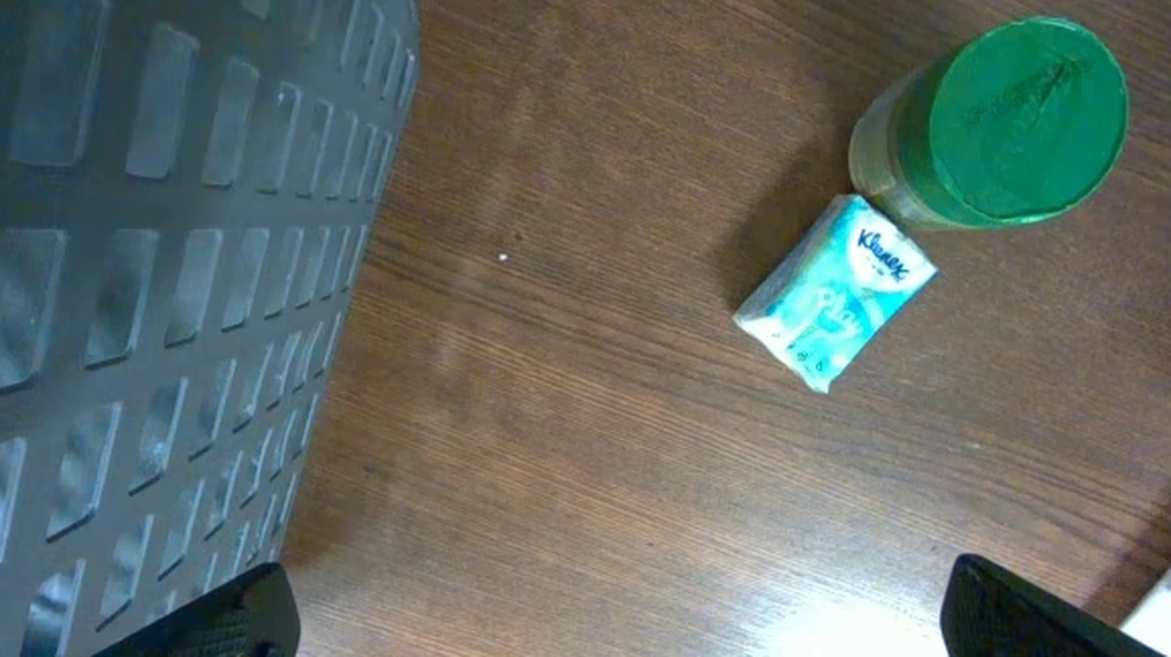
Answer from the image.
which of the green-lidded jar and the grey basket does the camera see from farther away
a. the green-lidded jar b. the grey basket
a. the green-lidded jar
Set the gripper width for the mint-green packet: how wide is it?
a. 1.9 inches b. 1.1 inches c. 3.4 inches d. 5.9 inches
a. 1.9 inches
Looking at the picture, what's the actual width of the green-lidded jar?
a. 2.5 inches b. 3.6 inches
a. 2.5 inches
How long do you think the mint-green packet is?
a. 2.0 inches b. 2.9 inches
b. 2.9 inches
